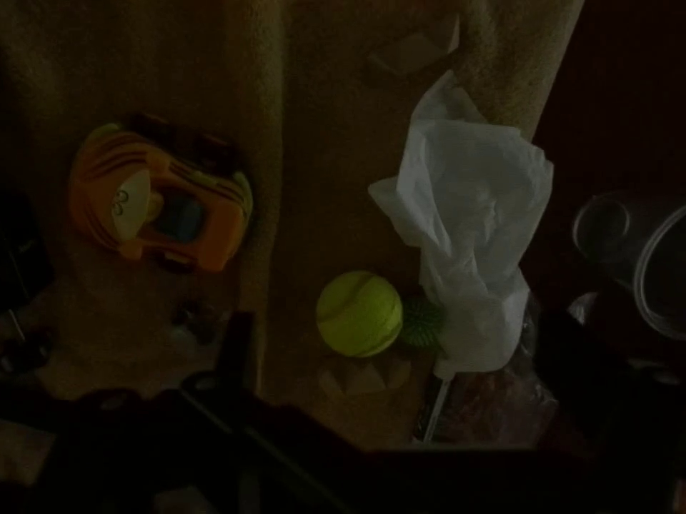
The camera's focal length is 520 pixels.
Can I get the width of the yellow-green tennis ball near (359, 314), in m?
roughly 0.061 metres

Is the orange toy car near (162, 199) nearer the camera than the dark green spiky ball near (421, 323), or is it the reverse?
the orange toy car

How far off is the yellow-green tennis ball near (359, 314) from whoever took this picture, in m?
roughly 0.356 metres

